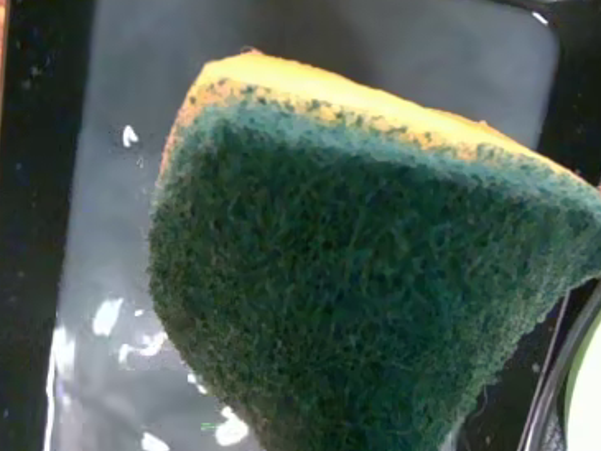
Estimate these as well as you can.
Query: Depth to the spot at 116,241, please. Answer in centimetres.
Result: Roughly 21 cm.
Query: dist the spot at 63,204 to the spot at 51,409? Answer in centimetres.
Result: roughly 9 cm
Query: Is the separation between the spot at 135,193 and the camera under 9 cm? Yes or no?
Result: no
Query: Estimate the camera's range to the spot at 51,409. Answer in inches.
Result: The depth is 9 in.
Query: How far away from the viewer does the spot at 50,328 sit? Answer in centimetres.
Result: Roughly 21 cm from the viewpoint.
